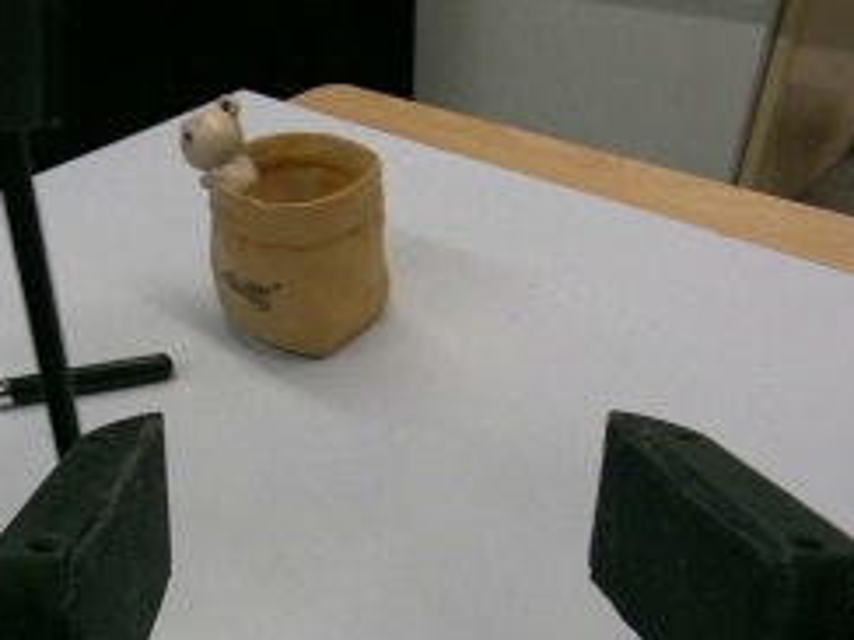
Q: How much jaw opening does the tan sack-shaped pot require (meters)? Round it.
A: 0.08 metres.
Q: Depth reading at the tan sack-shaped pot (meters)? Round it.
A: 0.32 metres.
